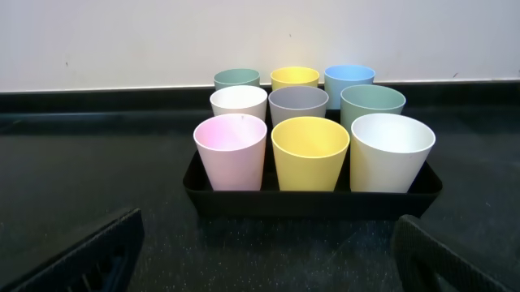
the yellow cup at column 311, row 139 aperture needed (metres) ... 0.065
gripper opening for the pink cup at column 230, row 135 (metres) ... 0.065
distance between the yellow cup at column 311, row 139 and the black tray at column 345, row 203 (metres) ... 0.079
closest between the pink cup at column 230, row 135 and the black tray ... black tray
